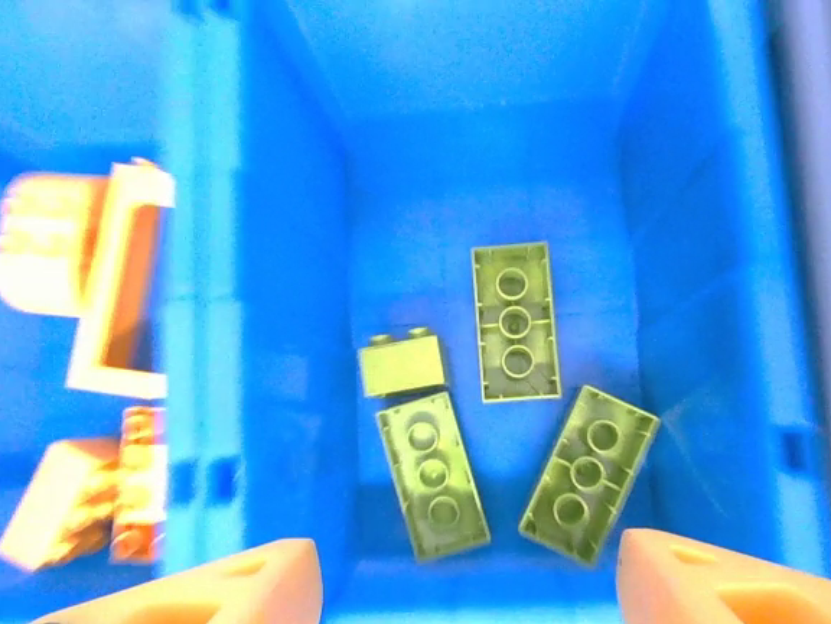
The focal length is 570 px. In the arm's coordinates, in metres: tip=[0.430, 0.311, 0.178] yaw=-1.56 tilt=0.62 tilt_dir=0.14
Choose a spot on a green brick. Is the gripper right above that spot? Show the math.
Green brick: at (602, 444)
Going straight down, the gripper lands at: (500, 488)
Gap right in the picture ~ 0.041 m
Gap up in the picture ~ 0.018 m
Picture right, in the arm's axes = (cos(yaw), sin(yaw)) = (cos(-1.56), sin(-1.56)) = (0.011, -1.000)
Picture up, in the arm's axes = (-sin(yaw), cos(yaw)) = (1.000, 0.011)
Move = gap right * picture right + gap up * picture up = 0.041 * (0.011, -1.000) + 0.018 * (1.000, 0.011) = (0.018, -0.041) m
New position = tip + move = (0.430, 0.311) + (0.018, -0.041) = (0.448, 0.270) m
Length of the move = sqrt(0.018**2 + (-0.041)**2) = 0.045 m
Lined up (within 0.02 m)? 0.045 >= 0.02, so no
